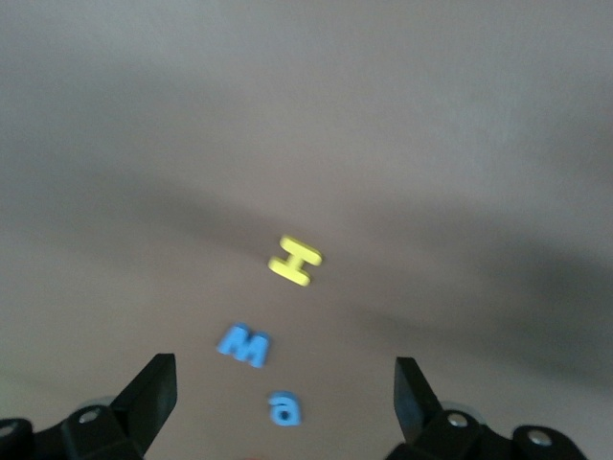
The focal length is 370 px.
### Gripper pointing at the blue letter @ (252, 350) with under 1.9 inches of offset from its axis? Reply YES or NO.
NO

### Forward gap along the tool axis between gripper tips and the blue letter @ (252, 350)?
approximately 5.9 inches

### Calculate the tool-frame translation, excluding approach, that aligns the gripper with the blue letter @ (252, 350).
1.5 inches left / 2.0 inches down

